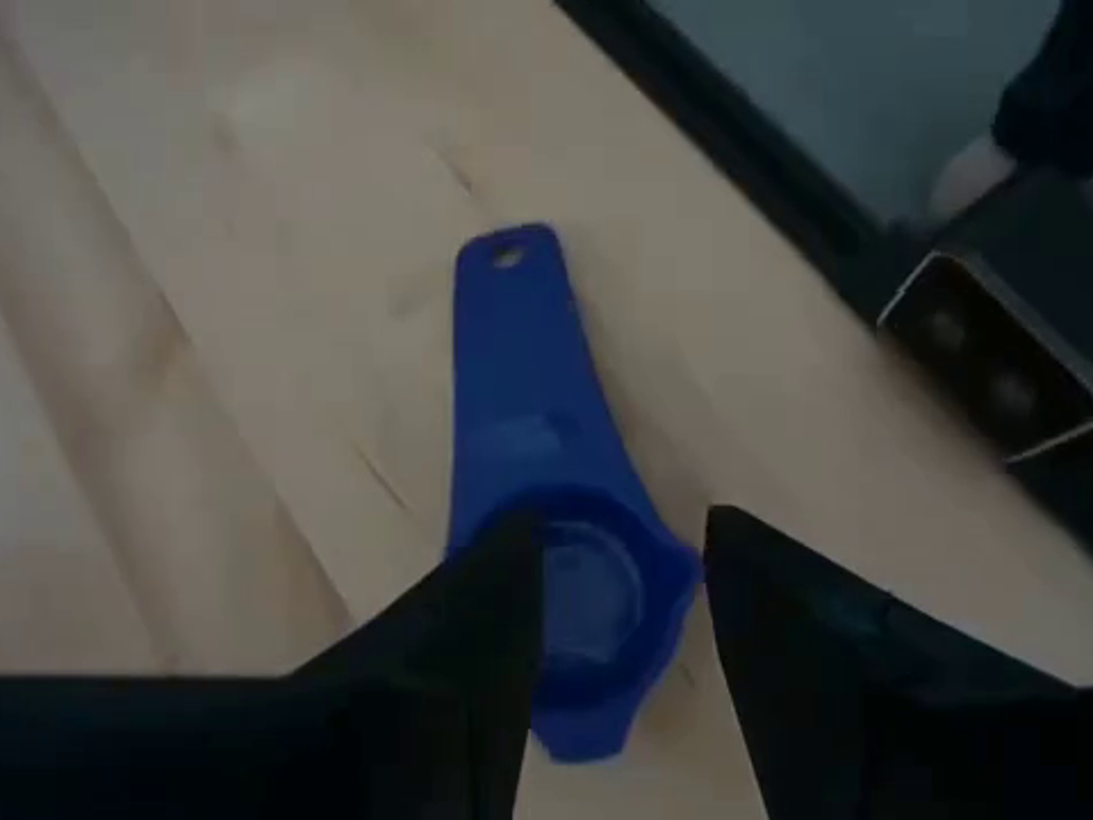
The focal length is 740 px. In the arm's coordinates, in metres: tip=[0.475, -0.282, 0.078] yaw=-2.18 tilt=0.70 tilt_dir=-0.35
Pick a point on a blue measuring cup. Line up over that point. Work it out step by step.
Blue measuring cup: at (565, 597)
Spot straight below the gripper: (673, 584)
Error right in the picture ~ -0.024 m
Error up in the picture ~ -0.002 m
Picture right, in the arm's axes = (cos(yaw), sin(yaw)) = (cos(-2.18), sin(-2.18)) = (-0.572, -0.820)
Picture up, in the arm's axes = (-sin(yaw), cos(yaw)) = (0.820, -0.572)
Move = error right * picture right + error up * picture up = -0.024 * (-0.572, -0.820) + (-0.002) * (0.820, -0.572) = (0.012, 0.021) m
New position = tip + move = (0.475, -0.282) + (0.012, 0.021) = (0.487, -0.261) m
Distance to move = sqrt(0.012**2 + 0.021**2) = 0.024 m
Already lined up (within 0.02 m)? 0.024 >= 0.02, so no
